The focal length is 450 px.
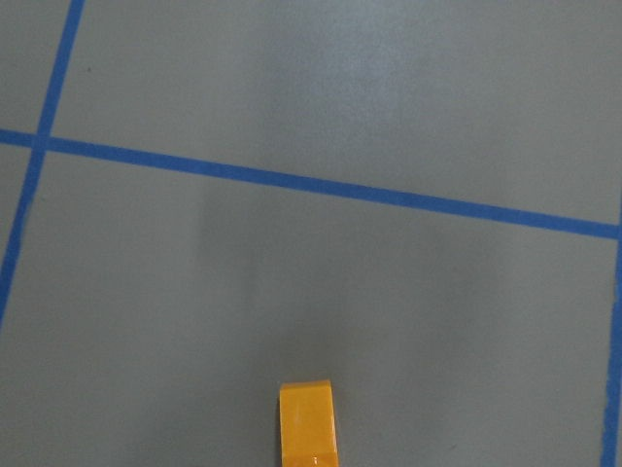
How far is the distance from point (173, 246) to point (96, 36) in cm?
15.9

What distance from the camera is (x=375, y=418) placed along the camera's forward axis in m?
0.28

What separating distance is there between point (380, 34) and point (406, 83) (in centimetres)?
4.0

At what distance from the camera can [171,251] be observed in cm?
29.7

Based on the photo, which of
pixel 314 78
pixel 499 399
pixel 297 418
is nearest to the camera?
pixel 297 418

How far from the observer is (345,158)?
0.30m

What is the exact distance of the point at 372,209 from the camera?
0.30m

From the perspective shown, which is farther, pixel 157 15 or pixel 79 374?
pixel 157 15

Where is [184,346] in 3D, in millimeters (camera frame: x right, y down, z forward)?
(-82, 74, 289)

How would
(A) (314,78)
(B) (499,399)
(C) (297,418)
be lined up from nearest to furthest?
(C) (297,418) → (B) (499,399) → (A) (314,78)

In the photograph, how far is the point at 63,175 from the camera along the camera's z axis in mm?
303

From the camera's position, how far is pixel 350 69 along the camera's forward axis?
311 millimetres

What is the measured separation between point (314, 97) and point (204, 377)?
19.9 centimetres

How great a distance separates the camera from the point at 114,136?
306mm

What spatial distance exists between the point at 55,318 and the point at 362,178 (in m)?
0.22

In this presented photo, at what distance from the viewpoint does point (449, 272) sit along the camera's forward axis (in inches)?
11.61

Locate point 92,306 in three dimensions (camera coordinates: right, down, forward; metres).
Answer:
(-0.143, 0.049, 0.292)

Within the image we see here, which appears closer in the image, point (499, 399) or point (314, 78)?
point (499, 399)

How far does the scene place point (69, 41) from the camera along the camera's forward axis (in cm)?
31.4

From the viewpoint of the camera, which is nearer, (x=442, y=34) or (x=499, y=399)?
(x=499, y=399)

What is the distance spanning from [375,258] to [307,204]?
2.26 inches

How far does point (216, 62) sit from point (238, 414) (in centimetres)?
23.5

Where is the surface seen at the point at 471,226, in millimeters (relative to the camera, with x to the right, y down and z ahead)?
(106, -4, 298)
